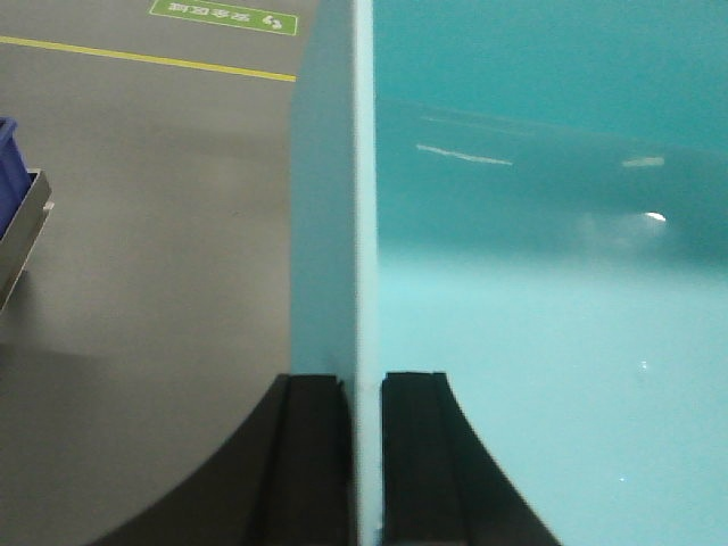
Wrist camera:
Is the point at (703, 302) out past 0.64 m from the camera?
no
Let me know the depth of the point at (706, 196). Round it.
about 0.36 m
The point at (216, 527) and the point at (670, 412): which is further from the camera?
the point at (670, 412)
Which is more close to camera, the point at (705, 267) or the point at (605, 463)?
the point at (605, 463)
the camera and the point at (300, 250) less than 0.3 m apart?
yes
